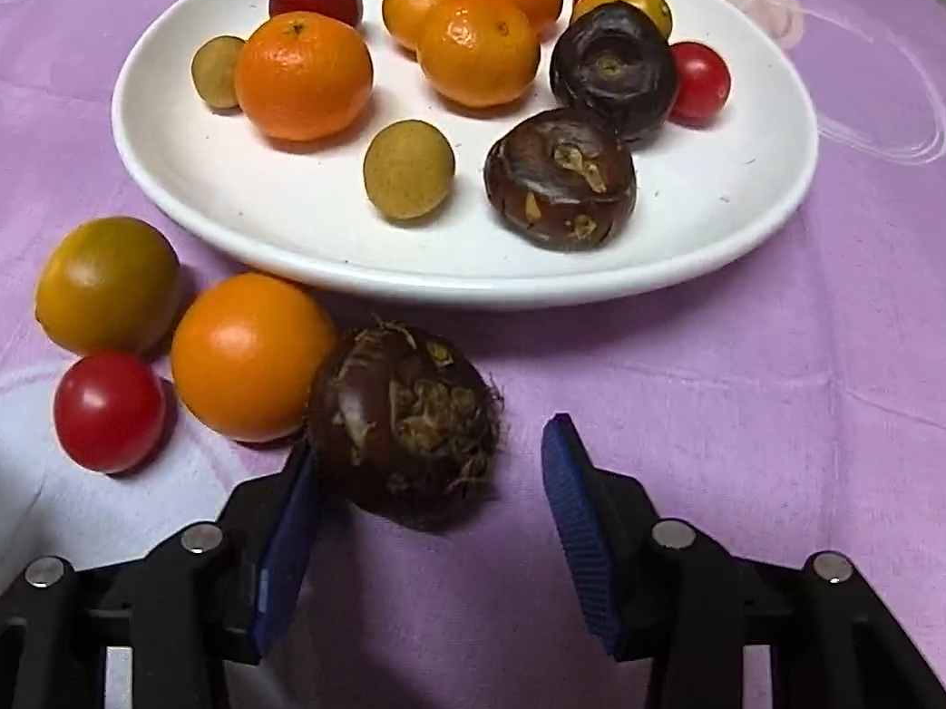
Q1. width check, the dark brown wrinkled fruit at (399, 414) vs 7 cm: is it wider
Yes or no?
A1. No.

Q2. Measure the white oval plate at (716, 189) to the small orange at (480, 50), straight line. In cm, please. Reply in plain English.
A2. About 8.9 cm apart.

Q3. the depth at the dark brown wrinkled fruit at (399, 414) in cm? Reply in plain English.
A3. Roughly 10.0 cm.

